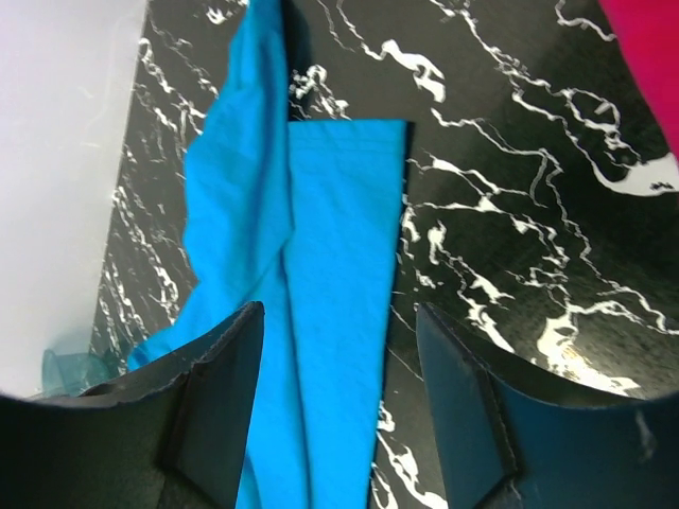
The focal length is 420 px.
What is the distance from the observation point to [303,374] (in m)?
0.330

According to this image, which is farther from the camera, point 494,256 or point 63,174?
point 63,174

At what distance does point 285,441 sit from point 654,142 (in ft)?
1.079

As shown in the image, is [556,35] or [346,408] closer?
[556,35]

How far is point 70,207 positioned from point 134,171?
122 mm

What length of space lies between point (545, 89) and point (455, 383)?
0.477 feet

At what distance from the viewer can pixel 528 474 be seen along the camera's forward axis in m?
0.063

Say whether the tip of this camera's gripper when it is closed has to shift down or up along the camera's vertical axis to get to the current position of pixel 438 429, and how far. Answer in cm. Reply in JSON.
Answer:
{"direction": "down", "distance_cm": 3.0}

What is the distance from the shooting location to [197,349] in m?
0.099

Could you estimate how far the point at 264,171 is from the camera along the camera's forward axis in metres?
0.304

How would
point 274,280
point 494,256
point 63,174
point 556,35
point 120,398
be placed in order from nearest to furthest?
point 120,398
point 556,35
point 494,256
point 274,280
point 63,174

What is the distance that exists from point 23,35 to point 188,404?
1.608ft

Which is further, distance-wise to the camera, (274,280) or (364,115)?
(274,280)

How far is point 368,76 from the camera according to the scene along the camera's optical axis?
0.247m

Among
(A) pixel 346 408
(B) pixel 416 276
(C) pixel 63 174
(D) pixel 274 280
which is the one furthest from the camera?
(C) pixel 63 174

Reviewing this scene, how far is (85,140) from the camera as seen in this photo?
20.10 inches

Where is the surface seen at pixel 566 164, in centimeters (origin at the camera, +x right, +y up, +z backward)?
(9.7, 4.1, -17.9)

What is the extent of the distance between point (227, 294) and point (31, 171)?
1.200 ft

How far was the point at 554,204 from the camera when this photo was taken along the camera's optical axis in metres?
0.185

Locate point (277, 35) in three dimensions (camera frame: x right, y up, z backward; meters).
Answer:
(-0.045, 0.153, -0.282)

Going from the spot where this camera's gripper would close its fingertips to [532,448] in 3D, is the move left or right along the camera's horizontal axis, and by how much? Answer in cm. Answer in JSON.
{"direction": "right", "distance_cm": 2.9}

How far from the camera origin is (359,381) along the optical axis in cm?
28.8

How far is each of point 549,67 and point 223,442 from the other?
0.625ft

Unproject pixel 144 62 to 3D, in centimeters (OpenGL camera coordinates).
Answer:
(-22.2, 22.0, -46.0)

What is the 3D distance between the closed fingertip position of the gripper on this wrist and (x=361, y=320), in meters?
0.131

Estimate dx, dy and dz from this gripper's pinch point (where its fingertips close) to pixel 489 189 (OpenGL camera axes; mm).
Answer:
(74, 54, -56)

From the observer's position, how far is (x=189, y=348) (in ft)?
0.330
